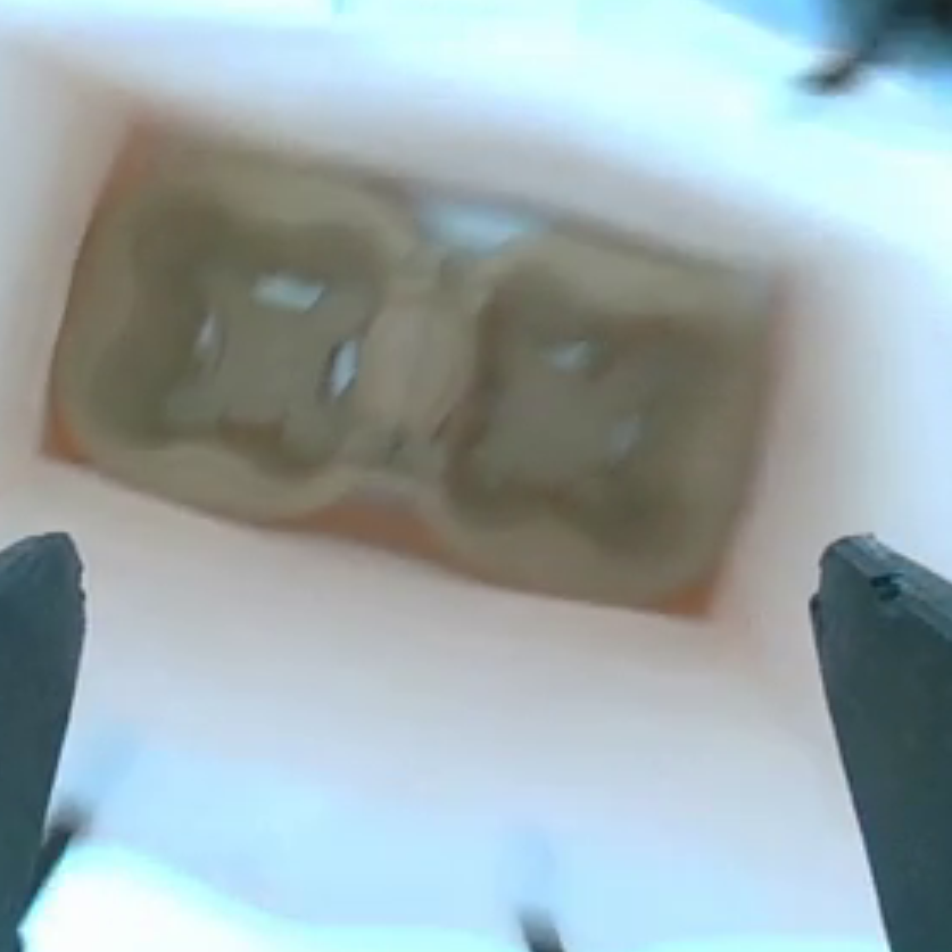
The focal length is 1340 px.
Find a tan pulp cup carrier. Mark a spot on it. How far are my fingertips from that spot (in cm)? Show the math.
Where the fingertips would meet: pixel (444, 555), depth ≈ 14.9 cm
Tan pulp cup carrier: pixel (527, 411), depth ≈ 43.7 cm
Forward = object depth − fingertip depth = 43.7 − 14.9 = 28.8 cm
Right of the fingertips ≈ 2.4 cm
Down from the fingertips ≈ -1.4 cm
Distance = √(forward² + right² + down²) = √(28.8² + 2.4² + (-1.4)²) = 28.9 cm
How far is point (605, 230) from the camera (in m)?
0.43
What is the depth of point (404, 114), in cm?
31.6
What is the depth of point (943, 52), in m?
0.37
